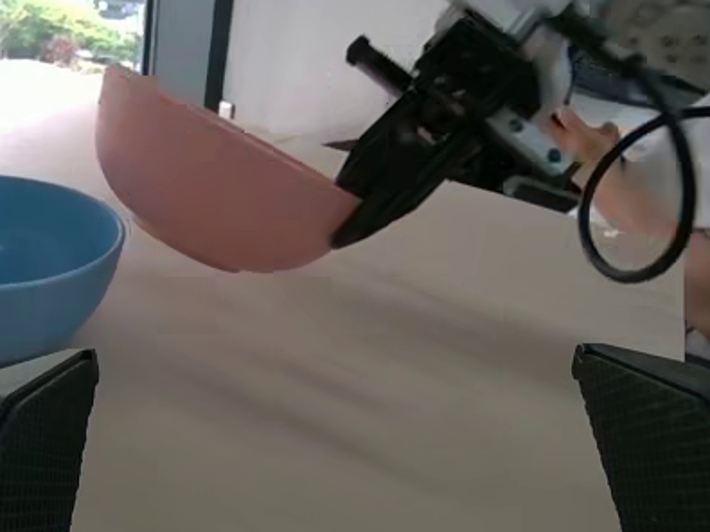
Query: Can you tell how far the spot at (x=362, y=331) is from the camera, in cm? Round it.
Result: about 39 centimeters
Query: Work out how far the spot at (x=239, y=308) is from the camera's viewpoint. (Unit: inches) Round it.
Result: about 15 inches
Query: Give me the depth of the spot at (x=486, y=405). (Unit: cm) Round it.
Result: about 35 centimeters
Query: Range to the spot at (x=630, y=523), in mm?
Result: about 91 millimeters
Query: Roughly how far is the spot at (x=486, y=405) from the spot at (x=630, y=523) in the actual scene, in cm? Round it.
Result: about 26 centimeters
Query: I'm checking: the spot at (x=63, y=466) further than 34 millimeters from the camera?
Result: yes
